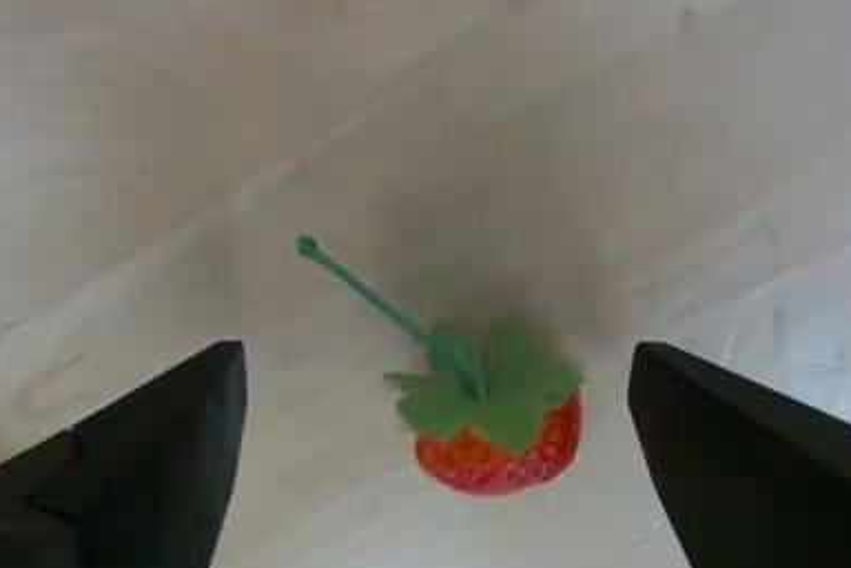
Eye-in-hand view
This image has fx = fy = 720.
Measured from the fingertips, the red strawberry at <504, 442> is 1.6 cm away.
